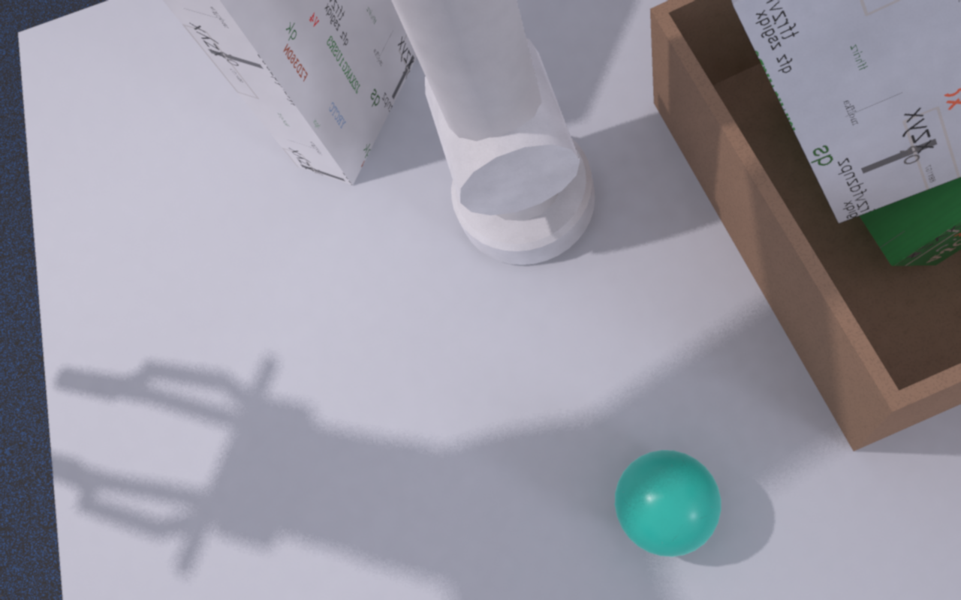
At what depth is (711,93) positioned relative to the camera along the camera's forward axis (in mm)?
591

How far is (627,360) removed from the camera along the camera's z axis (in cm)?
66.7

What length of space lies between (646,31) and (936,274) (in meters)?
0.291

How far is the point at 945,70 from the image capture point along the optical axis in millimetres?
491

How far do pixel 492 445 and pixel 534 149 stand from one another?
0.723 feet

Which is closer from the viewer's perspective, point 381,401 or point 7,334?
point 381,401

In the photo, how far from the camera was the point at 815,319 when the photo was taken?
0.569 meters

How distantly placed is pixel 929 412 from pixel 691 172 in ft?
0.786

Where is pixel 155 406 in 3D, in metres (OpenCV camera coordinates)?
(-0.253, 0.083, 0.727)

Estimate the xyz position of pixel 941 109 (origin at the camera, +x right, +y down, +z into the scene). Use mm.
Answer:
(253, -105, 513)

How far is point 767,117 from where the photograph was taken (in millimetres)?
706

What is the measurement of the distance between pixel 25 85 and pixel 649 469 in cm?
67.0

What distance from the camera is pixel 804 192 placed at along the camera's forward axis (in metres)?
0.680

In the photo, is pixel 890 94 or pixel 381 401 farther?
pixel 381 401

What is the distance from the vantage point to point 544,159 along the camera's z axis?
58.1 cm

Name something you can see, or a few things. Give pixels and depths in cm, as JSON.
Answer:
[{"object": "ball", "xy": [667, 503], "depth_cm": 56.5}]

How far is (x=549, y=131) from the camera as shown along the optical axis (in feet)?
1.877

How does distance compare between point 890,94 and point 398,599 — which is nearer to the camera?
point 890,94
